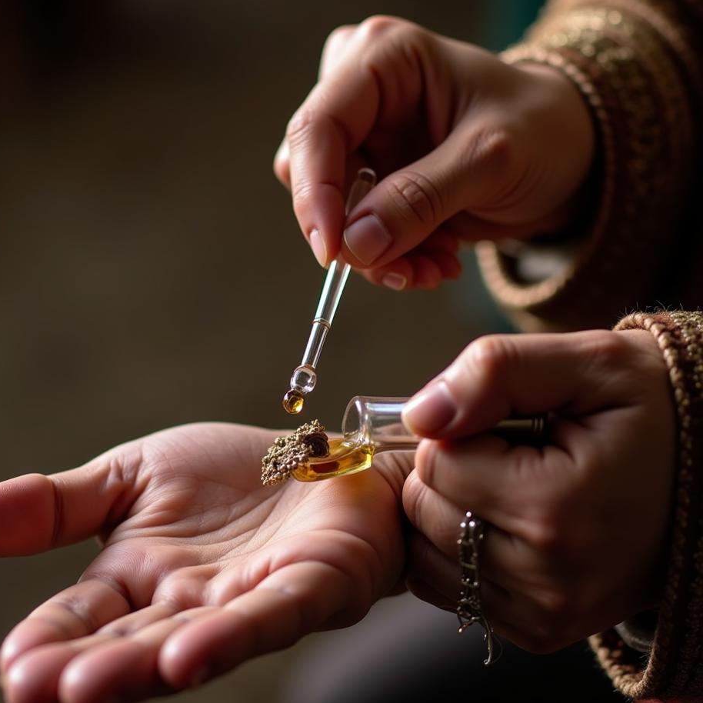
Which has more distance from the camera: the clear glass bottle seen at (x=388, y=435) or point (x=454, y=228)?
point (x=454, y=228)

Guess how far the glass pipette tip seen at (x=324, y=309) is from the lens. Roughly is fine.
about 44 cm

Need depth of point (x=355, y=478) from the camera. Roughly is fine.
about 39 cm

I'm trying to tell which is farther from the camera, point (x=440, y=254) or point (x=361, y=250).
point (x=440, y=254)

